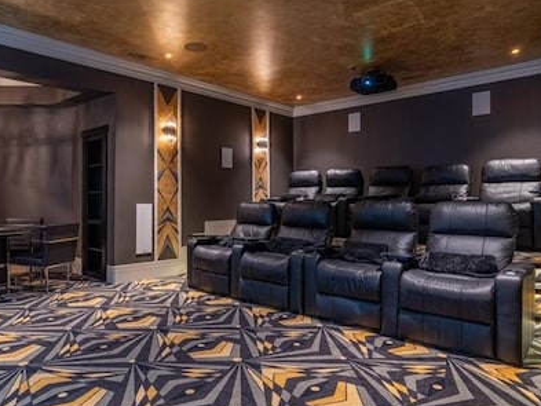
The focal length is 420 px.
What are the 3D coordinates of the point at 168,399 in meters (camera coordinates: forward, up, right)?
(2.41, -1.15, -0.60)

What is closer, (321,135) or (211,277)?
(211,277)

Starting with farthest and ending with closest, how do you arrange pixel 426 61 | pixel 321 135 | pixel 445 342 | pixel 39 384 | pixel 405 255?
pixel 321 135 > pixel 426 61 > pixel 405 255 > pixel 445 342 > pixel 39 384

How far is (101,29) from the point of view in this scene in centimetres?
462

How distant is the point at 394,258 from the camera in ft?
11.9

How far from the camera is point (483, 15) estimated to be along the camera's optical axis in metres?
4.51

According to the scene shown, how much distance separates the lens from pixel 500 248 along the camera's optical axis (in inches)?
141

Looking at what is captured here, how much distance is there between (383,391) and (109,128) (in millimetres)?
4909

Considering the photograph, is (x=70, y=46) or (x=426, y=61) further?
(x=426, y=61)

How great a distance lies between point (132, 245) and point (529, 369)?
478cm

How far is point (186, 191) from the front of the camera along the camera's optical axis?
267 inches

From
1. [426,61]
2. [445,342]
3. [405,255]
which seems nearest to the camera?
[445,342]

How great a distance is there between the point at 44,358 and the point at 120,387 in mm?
864

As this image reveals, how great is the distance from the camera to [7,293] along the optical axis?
5.07 metres

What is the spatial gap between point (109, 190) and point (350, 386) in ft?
14.5

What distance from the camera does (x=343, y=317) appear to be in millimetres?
3798

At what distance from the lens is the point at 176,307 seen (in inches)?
174

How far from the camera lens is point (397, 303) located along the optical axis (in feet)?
11.4

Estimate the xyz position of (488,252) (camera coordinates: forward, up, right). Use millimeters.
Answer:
(3604, -413, 1813)

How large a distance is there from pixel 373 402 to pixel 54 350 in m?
2.39

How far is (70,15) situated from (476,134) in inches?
239

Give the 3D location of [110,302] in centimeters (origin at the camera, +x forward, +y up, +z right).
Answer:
(467, -113, -183)

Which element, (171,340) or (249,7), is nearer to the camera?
(171,340)
